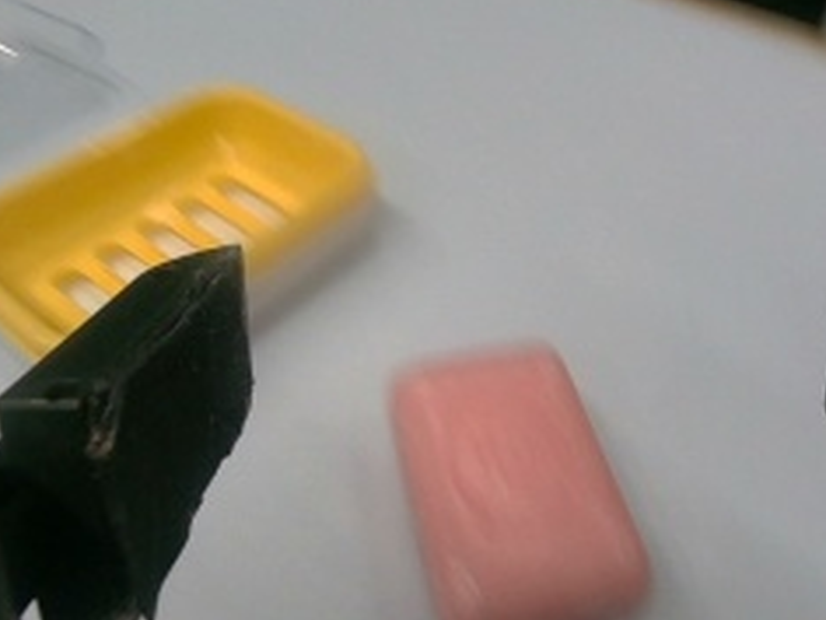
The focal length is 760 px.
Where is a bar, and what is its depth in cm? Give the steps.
Pixel: (519, 492)
Edge pixels: (415, 524), (609, 465)
Span in the image = √((609 − 415)² + (524 − 465)²) = 203 px
True span ≈ 5.2 cm
Distance = focal length × true span ÷ span in the image = 760 × 5.2 ÷ 203 = 19.5 cm
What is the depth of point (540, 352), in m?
0.22
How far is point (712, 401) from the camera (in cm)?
25.1
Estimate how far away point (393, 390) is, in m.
0.22
